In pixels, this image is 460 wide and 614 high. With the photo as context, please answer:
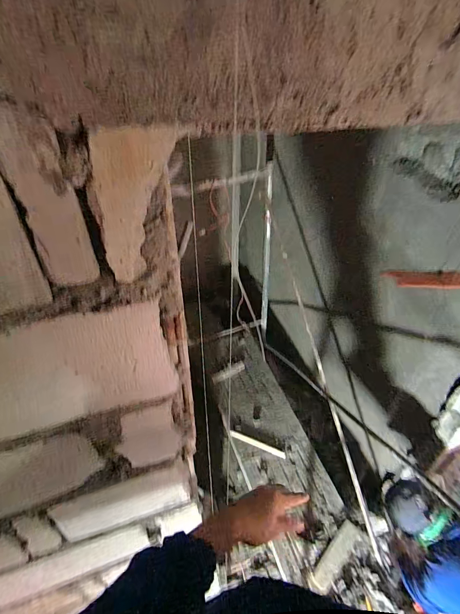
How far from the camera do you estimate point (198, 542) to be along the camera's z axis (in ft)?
1.397

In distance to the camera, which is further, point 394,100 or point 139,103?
point 394,100

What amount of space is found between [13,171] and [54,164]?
34mm

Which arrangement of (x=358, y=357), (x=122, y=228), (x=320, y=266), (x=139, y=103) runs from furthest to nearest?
(x=320, y=266) > (x=358, y=357) > (x=122, y=228) > (x=139, y=103)

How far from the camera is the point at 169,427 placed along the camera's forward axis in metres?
0.607

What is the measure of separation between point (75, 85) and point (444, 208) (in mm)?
1283

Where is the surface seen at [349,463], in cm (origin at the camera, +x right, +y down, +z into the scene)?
(54.9, 72.1, 152.5)

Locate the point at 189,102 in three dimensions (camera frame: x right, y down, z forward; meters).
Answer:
(-0.036, -0.181, 0.294)

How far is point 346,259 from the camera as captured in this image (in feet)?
5.787

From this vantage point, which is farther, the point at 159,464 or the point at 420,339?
the point at 420,339

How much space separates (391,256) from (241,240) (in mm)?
1628

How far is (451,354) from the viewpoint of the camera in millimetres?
1240

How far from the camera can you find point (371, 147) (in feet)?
4.827

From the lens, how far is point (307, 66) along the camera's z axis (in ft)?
1.013

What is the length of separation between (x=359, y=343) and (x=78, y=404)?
5.164 feet

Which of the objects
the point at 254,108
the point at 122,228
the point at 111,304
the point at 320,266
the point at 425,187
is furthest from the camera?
the point at 320,266

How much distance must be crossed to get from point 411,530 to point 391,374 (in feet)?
2.065

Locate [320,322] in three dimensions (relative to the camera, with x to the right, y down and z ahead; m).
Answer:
(0.604, 0.101, 2.203)

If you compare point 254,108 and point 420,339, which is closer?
point 254,108

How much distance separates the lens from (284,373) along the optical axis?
7.592 ft

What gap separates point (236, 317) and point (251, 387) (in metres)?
0.551

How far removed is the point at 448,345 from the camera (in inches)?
48.84

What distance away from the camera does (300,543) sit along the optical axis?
1512mm
